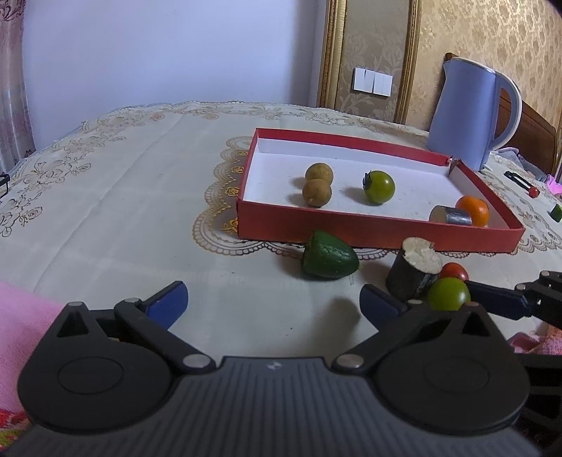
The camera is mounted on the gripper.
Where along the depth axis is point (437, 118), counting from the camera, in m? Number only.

0.45

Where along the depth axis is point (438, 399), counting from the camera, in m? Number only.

0.04

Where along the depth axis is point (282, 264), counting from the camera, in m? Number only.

0.18

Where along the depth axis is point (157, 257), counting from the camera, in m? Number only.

0.17

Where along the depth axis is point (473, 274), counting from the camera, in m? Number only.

0.18

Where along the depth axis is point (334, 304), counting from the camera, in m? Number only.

0.15

